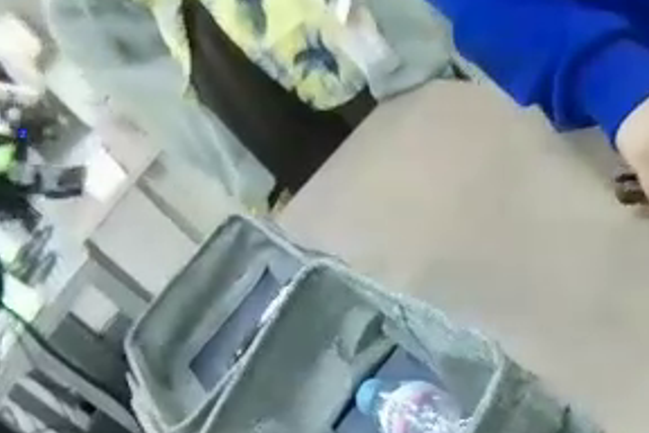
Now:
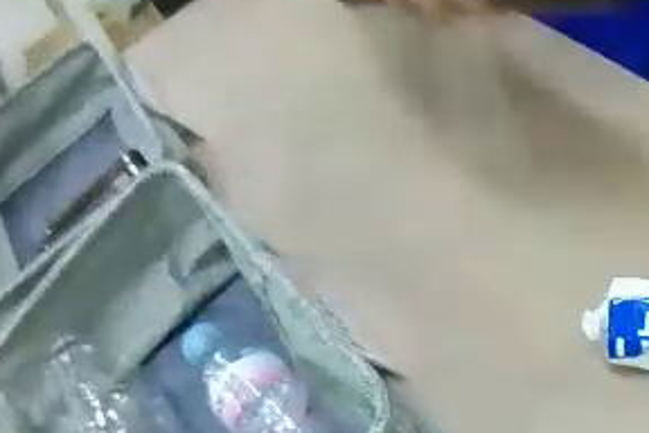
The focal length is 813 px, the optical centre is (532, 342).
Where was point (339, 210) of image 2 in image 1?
[465, 278]
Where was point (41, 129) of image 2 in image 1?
[212, 295]
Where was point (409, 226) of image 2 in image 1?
[521, 270]
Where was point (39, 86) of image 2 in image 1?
[202, 259]
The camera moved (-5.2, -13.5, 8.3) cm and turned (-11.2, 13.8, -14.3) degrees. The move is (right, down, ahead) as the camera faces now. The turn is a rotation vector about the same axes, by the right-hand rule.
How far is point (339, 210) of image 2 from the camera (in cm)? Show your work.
In image 1: (465, 278)
Lens distortion: small
With the camera's turn undone = (465, 278) rotated by (11.2, -13.8, 14.3) degrees = (296, 65)
Disparity in y = 65 - 210 = -145 px
Pixels from centre = 65 - 342 = -277 px
Depth = (focal length * move down - pixels from centre * move ahead) / disparity = (813 * (-13.5) - (-277) * 8.3) / (-145) = (-10975.5 - (-2299.1)) / (-145) = -8676.4 / (-145) = 59.8 cm
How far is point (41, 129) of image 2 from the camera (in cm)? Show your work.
In image 1: (212, 295)
Lens distortion: too large to triangulate
Depth ≈ 72.8 cm
